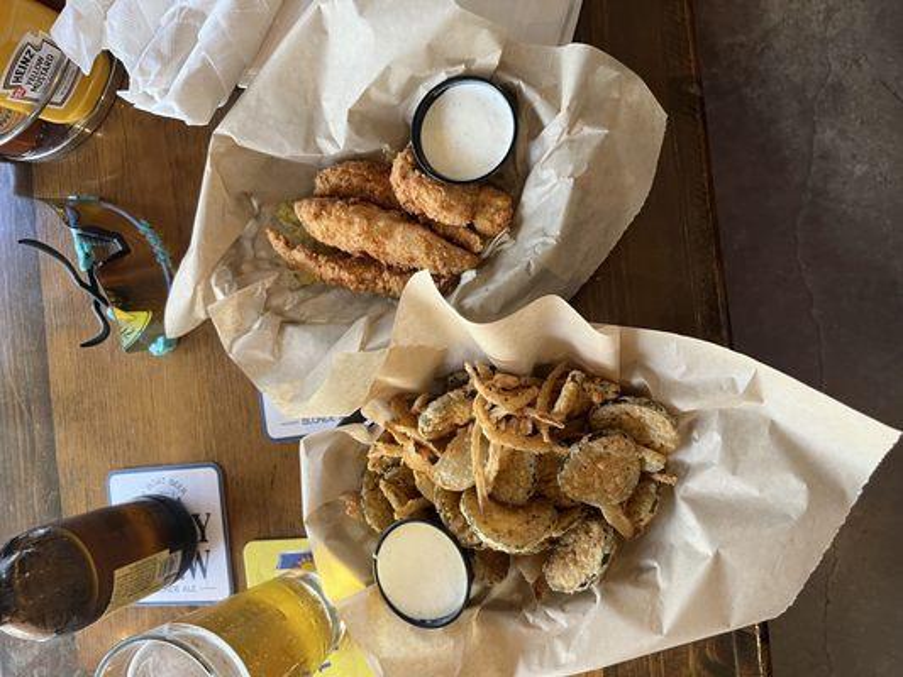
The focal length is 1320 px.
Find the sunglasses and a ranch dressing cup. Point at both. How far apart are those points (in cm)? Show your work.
Sunglasses: pixel (116, 271), depth ≈ 91.7 cm
Ranch dressing cup: pixel (422, 572), depth ≈ 80.8 cm
Gap in the image plane ≈ 28.6 cm
Depth gap = 91.7 - 80.8 = 10.9 cm
Distance = √(gap in the image plane² + depth gap²) = √(28.6² + 10.9²) = 30.6 cm
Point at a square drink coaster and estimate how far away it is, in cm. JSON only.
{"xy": [205, 520], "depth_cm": 93.2}
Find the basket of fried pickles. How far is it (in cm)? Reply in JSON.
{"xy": [522, 467], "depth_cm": 81.0}
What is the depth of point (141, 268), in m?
0.931
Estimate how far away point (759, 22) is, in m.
1.142
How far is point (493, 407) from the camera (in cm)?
80.0
